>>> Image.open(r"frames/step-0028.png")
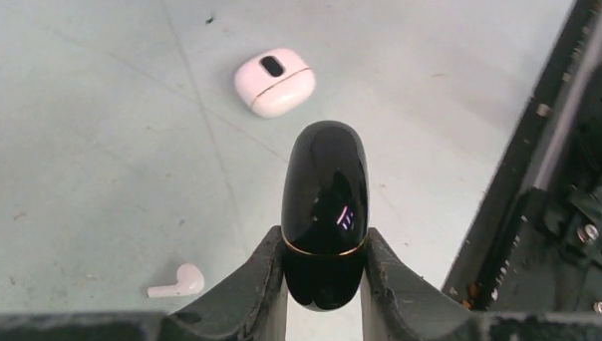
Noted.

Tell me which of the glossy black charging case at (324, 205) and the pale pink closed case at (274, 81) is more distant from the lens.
The pale pink closed case
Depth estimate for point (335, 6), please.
367 mm
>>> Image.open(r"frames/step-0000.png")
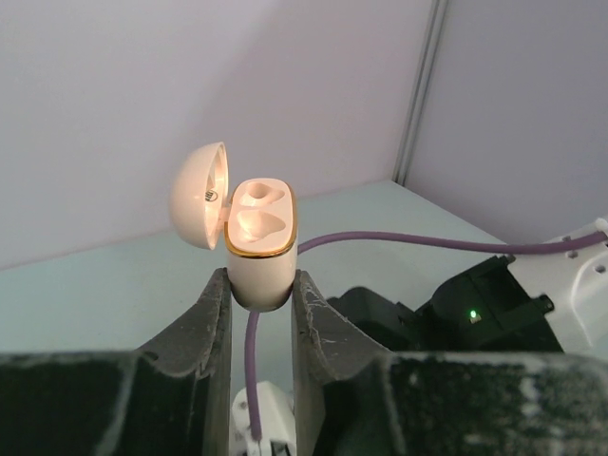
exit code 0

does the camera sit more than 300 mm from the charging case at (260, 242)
No
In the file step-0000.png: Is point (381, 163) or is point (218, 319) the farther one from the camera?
Point (381, 163)
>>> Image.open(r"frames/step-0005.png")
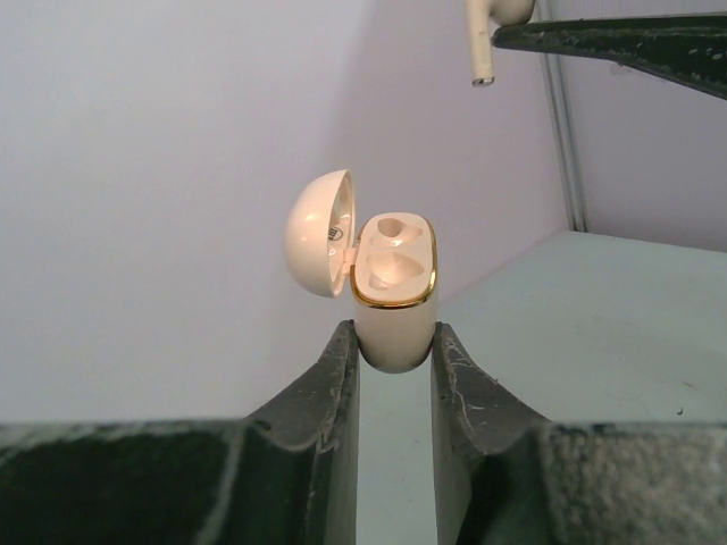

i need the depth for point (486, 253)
919 mm
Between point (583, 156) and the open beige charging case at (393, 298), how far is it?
950 mm
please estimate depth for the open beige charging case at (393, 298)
117 mm
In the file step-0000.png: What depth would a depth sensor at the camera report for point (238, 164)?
833 mm
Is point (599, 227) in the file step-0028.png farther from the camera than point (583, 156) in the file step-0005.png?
No
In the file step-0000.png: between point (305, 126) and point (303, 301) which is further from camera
Point (305, 126)
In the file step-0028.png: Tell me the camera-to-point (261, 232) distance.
280 mm
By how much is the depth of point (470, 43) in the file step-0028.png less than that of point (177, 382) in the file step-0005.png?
320 mm
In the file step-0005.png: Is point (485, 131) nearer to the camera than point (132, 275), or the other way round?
Point (132, 275)
